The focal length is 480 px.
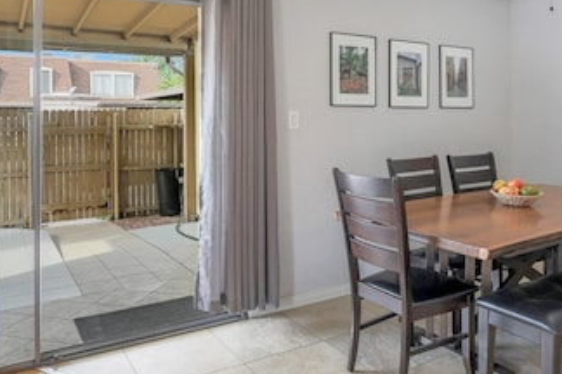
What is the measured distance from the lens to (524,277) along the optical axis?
308 cm

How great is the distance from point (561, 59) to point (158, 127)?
15.1 feet

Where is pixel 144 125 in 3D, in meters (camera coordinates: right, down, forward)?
(-1.71, -0.80, 6.13)

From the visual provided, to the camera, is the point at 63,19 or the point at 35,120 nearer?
the point at 35,120

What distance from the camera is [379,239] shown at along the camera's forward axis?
2.18 meters

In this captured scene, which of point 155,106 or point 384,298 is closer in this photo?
point 384,298

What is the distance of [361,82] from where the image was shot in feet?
11.4

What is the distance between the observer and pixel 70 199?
5029 millimetres

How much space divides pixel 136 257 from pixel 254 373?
233cm

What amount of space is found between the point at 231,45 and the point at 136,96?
3.52 meters

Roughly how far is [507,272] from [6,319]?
2963mm

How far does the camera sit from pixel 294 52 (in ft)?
10.4

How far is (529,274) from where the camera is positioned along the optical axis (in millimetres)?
2865

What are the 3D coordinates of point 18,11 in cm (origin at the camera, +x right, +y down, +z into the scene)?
(-147, -99, 265)

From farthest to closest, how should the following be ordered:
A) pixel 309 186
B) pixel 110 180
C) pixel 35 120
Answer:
pixel 110 180
pixel 309 186
pixel 35 120

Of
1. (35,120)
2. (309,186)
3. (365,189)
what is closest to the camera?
(365,189)

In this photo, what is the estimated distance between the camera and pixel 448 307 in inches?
89.0

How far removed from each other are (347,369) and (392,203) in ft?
3.24

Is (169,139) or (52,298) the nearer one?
(52,298)

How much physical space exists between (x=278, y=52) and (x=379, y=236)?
1.51 meters

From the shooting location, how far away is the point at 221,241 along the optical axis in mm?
2922

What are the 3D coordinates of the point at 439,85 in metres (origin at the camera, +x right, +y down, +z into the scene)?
(1.32, -0.85, 3.90)

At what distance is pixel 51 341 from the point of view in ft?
9.65
